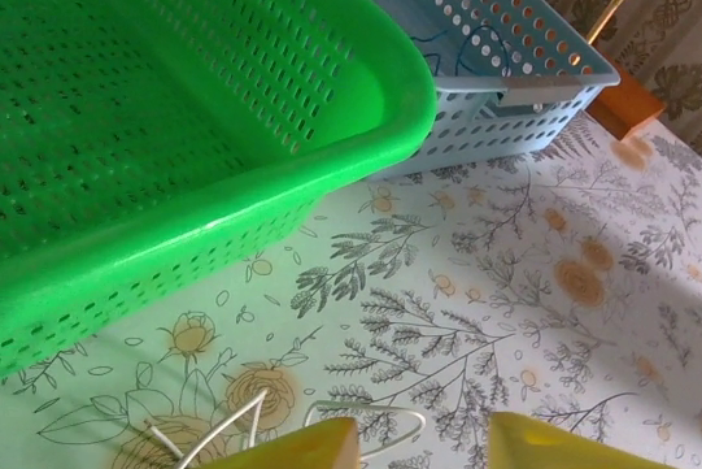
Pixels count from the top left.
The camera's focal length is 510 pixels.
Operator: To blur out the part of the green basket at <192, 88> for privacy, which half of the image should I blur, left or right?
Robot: left
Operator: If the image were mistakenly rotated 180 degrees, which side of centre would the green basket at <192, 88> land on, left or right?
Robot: right
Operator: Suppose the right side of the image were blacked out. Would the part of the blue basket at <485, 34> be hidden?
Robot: yes
